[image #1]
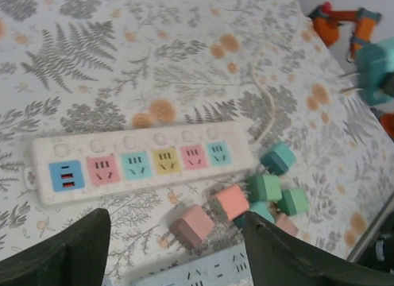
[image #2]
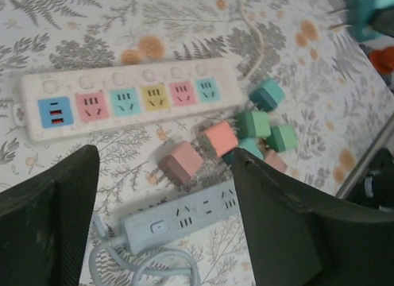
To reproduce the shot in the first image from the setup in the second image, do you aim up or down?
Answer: Up
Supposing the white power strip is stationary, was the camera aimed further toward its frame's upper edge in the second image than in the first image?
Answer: No
